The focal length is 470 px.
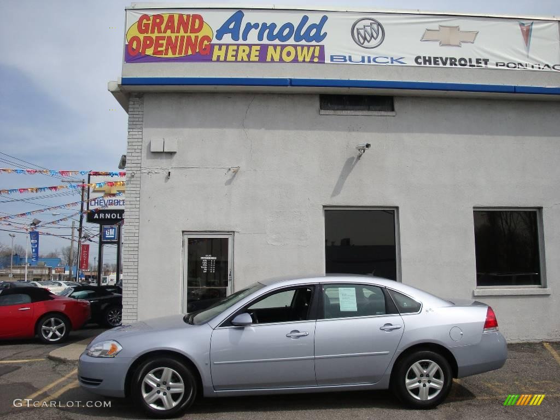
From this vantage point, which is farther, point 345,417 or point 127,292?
point 127,292

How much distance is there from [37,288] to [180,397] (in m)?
6.97

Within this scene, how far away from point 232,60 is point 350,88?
228 cm

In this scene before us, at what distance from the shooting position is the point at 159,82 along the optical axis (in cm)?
866

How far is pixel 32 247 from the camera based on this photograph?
3478 cm

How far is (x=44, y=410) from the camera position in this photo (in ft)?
17.1

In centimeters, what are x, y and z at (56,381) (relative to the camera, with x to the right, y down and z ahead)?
(-309, 237, 652)

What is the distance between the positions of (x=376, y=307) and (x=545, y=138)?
6.30 metres

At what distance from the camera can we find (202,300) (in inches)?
337

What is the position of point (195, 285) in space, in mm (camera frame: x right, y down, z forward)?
(-1533, 1374, 8578)

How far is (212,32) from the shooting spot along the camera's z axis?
9023mm

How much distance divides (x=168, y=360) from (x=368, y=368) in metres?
2.09

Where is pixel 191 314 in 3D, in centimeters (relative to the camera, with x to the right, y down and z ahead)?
(-108, 128, 579)

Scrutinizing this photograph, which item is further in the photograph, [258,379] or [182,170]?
[182,170]

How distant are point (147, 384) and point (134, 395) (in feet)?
0.52

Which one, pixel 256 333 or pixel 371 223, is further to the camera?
pixel 371 223

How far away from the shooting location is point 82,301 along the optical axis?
36.0ft

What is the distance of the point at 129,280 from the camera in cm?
846

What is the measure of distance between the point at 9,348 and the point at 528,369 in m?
9.43

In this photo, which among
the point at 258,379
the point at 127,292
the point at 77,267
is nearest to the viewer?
the point at 258,379

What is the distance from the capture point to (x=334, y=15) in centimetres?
923

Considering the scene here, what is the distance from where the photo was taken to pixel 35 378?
22.1ft

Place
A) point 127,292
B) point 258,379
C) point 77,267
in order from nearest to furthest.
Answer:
1. point 258,379
2. point 127,292
3. point 77,267
